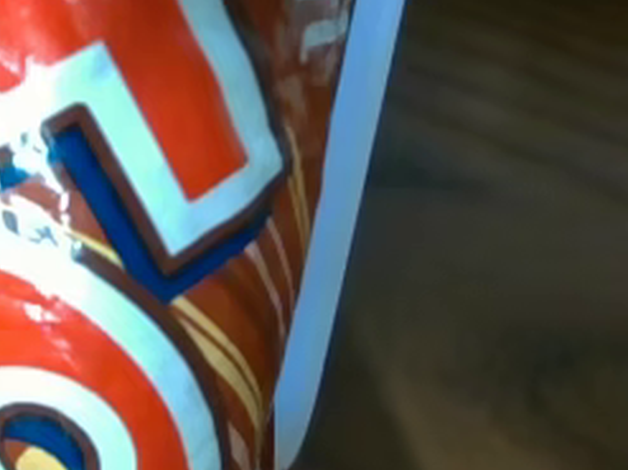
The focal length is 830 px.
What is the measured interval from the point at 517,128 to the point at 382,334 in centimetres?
6.0

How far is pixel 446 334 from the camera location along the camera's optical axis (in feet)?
0.665

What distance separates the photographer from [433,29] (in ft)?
0.717

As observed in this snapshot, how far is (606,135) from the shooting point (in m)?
0.221

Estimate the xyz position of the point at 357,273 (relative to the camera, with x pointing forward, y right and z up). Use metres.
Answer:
(0.202, 0.009, -0.009)

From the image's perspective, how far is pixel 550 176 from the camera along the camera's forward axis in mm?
216

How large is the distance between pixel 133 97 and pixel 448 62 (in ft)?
0.571

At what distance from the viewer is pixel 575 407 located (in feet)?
0.672

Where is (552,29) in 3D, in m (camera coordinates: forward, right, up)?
(0.224, 0.056, 0.050)

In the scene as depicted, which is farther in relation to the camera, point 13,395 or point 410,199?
point 410,199

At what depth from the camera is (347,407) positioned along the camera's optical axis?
195mm

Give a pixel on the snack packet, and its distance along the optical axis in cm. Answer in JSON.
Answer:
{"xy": [47, 224], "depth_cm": 5.0}

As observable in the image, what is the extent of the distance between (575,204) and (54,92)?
183 millimetres

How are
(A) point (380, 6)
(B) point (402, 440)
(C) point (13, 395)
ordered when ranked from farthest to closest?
1. (B) point (402, 440)
2. (A) point (380, 6)
3. (C) point (13, 395)

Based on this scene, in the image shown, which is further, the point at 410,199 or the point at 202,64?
the point at 410,199

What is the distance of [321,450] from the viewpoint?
0.191 metres

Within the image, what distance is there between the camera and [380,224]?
8.10 inches
